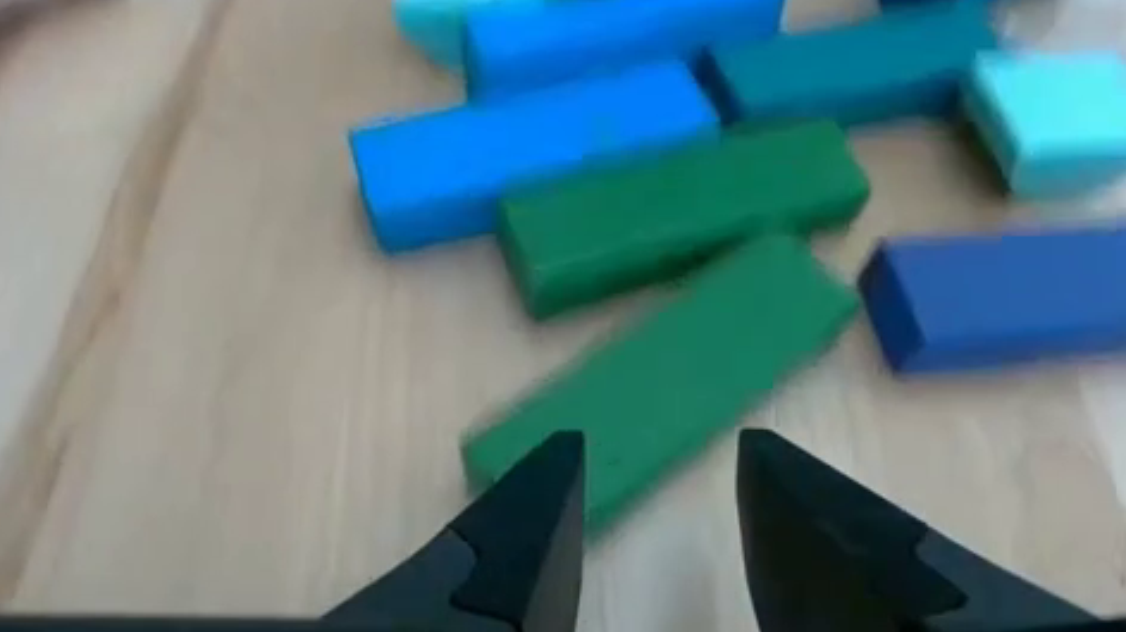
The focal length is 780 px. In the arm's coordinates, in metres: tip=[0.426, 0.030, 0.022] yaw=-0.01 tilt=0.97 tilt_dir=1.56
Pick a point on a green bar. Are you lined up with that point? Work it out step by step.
Green bar: at (669, 382)
Going straight down, the gripper lands at: (651, 526)
Error right in the image ≈ 0.003 m
Error up in the image ≈ 0.020 m
Image right, in the arm's axes = (cos(yaw), sin(yaw)) = (cos(-0.01), sin(-0.01)) = (1.000, -0.010)
Image up, in the arm's axes = (-sin(yaw), cos(yaw)) = (0.010, 1.000)
Move = error right × image right + error up × image up = 0.003 × (1.000, -0.010) + 0.020 × (0.010, 1.000) = (0.003, 0.020) m
Goal = tip + move = (0.426, 0.030) + (0.003, 0.020) = (0.429, 0.050) m
Length of the move = √(0.003² + 0.020²) = 0.02022 m
Lined up (within 0.02 m)? 0.02022 ≥ 0.02, so no
